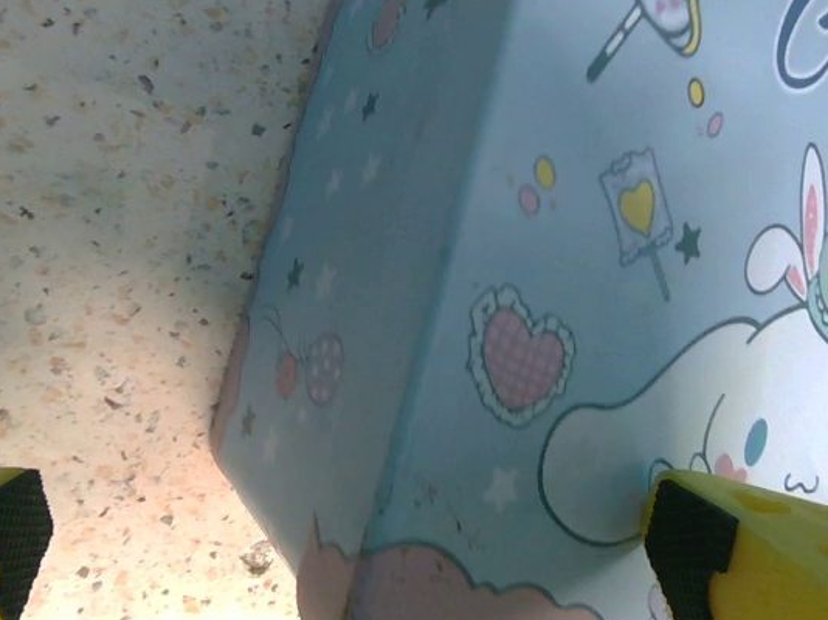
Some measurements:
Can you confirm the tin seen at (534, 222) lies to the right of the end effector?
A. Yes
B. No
A. Yes
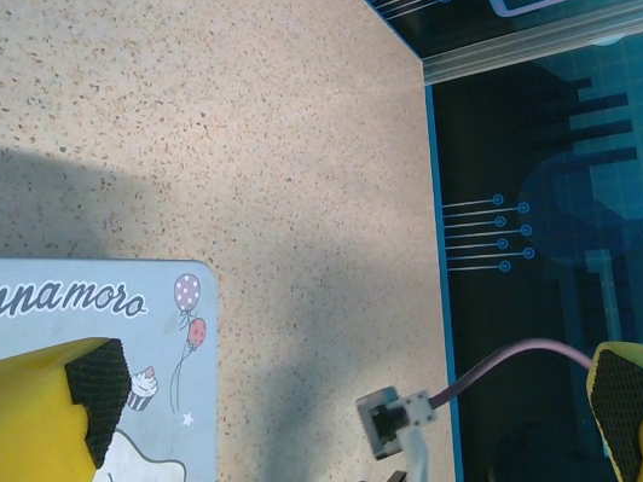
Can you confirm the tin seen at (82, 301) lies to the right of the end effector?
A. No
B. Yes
A. No
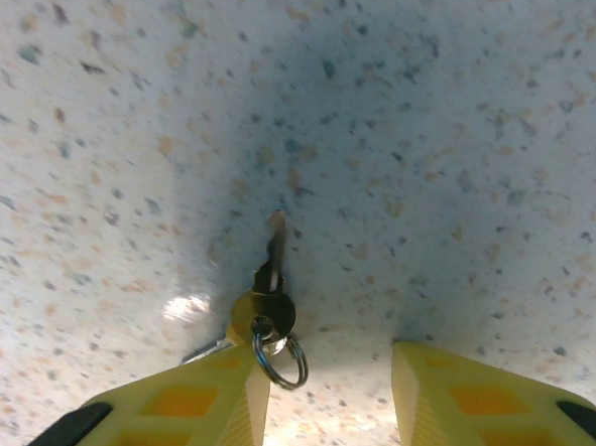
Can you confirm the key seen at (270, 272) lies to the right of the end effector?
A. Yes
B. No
B. No
